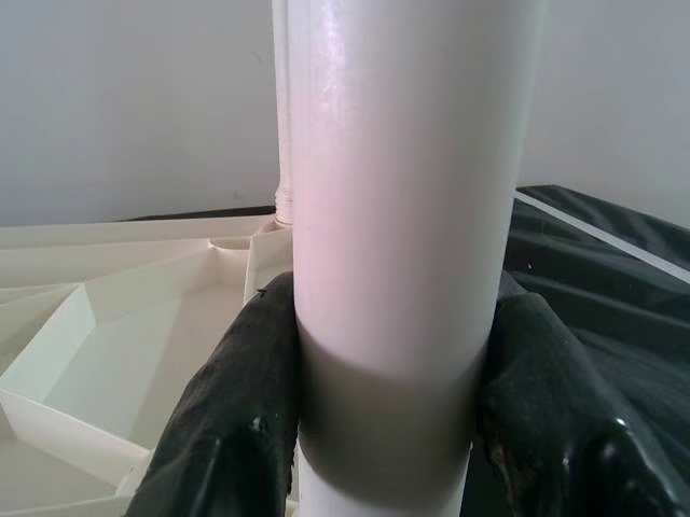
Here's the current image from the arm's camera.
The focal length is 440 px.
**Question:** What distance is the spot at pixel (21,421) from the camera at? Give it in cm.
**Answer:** 19.7 cm

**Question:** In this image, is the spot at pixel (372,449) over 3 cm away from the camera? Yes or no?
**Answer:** yes

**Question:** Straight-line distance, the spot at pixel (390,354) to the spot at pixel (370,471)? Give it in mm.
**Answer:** 24 mm

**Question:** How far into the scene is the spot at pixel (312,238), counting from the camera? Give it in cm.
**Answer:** 6.6 cm

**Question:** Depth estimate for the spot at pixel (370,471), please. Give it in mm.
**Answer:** 73 mm

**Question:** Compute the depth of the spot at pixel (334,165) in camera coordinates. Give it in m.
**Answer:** 0.061 m

